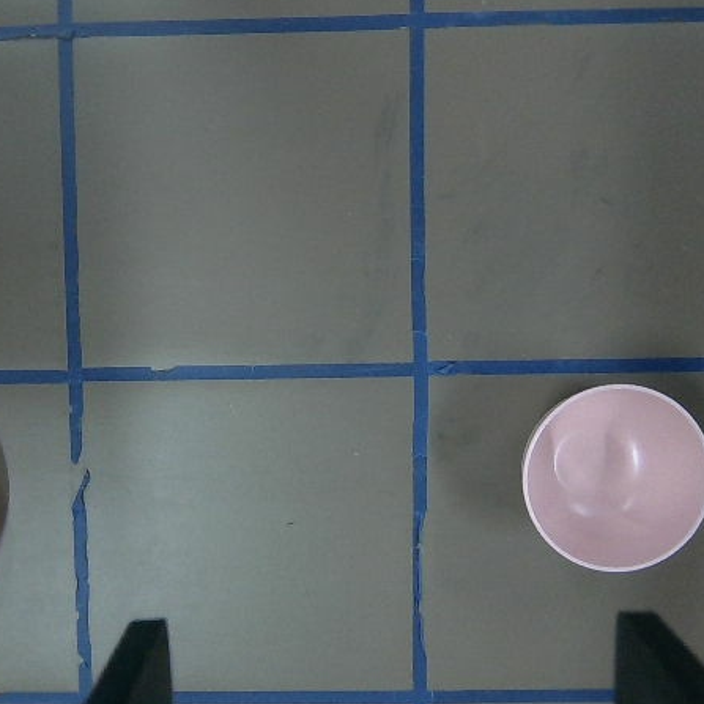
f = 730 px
How far left or right should I steer the arm to line up with the bowl at (x=619, y=477)? A rough figure will do.
=> Estimate: 18 centimeters to the right.
how far till the fingertips are even with the bowl at (x=619, y=477)
A rough figure will do.
=> 35 centimeters in the pointing direction.
